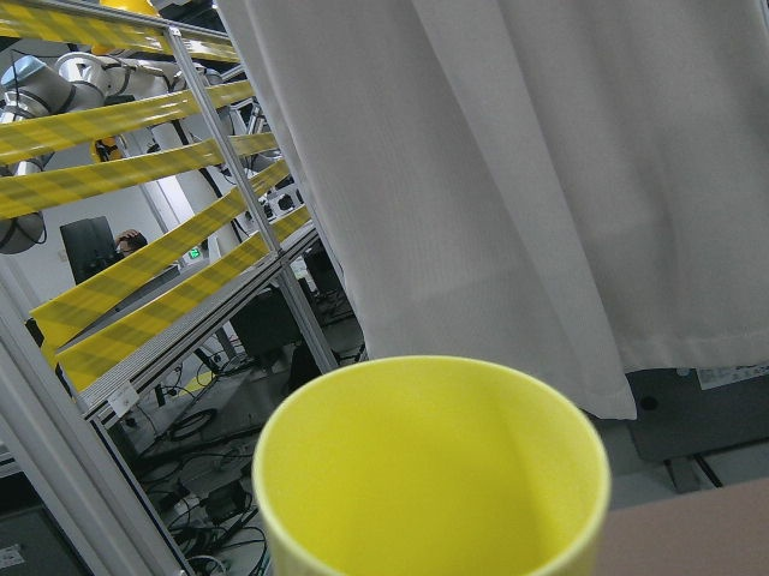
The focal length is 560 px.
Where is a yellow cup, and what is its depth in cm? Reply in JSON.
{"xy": [410, 465], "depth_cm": 16.1}
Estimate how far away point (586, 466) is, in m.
0.118
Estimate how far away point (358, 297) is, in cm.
89.4
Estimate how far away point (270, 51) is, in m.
0.804
